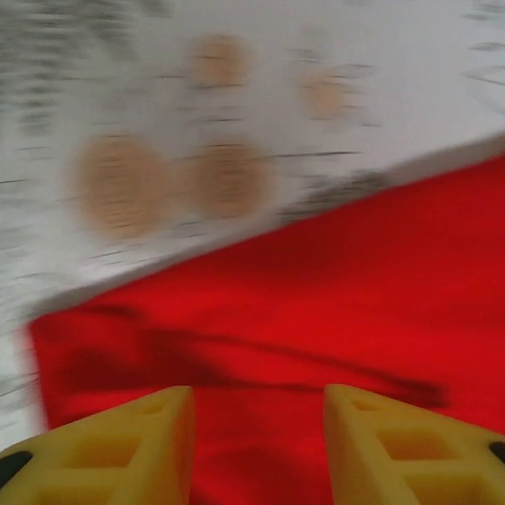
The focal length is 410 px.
Question: From the tips of the fingers, how far is it to the red cloth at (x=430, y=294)? Reply in plain English.
Answer: Approximately 7.8 cm.

